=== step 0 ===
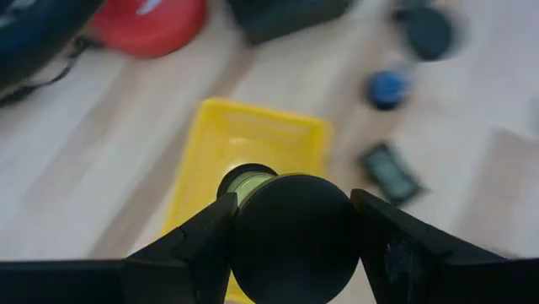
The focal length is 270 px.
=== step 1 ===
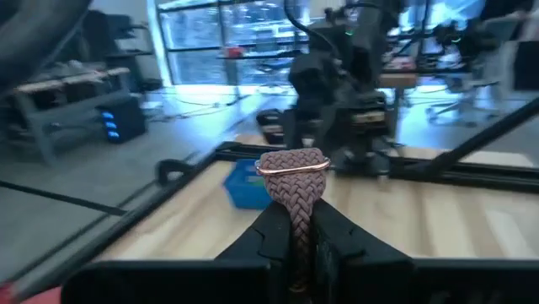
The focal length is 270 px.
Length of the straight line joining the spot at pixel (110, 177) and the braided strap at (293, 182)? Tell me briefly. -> approx 293.0 centimeters
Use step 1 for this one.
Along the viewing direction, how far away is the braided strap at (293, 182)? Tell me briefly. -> The depth is 9.5 centimeters.
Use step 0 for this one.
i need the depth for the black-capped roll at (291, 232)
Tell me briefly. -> It's roughly 8.8 centimeters from the lens.
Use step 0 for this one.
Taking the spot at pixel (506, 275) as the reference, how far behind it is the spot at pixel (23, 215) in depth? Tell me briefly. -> Something like 23.2 centimeters.
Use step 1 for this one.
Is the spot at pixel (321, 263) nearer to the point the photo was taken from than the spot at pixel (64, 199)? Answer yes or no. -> Yes.
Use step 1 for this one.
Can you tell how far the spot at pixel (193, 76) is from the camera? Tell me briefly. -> 514.8 centimeters, roughly.
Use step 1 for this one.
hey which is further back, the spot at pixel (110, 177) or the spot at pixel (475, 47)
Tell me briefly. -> The spot at pixel (110, 177) is the more distant one.
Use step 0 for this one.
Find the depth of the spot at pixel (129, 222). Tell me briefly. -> The depth is 27.1 centimeters.
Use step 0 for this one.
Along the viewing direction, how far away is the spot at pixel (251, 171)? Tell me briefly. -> The camera is 17.7 centimeters from the spot at pixel (251, 171).
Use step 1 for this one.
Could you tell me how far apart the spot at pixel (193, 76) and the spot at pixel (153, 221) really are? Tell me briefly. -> I'd say 506.0 centimeters.
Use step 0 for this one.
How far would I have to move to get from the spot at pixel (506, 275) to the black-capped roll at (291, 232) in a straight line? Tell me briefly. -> It comes to 5.5 centimeters.
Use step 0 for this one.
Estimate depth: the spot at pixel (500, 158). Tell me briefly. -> Looks like 27.4 centimeters.
